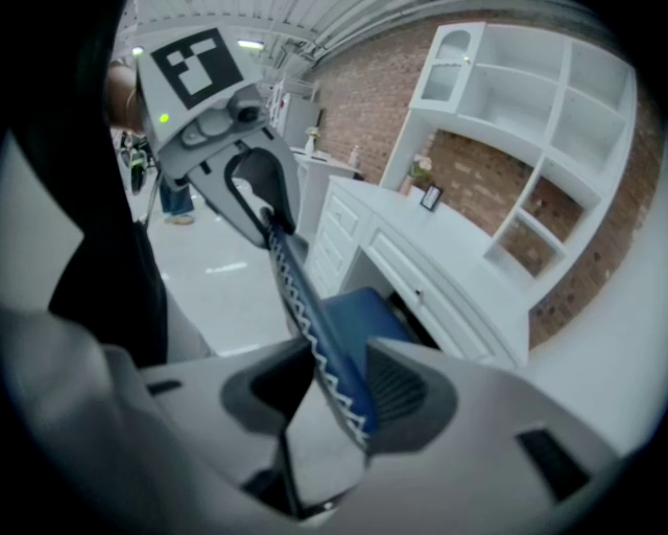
How far back from the lens is pixel (358, 129)? Reply in plain English.

Pixel (358, 129) sits about 140.1 cm away.

How far back from the lens is pixel (396, 303)? Reply in plain English.

Pixel (396, 303) sits about 126.0 cm away.

How far back from the lens is pixel (230, 260)? Reply in plain English.

Pixel (230, 260) sits about 106.8 cm away.

How far back from the lens is pixel (427, 223)? Reply in plain English.

Pixel (427, 223) sits about 62.7 cm away.

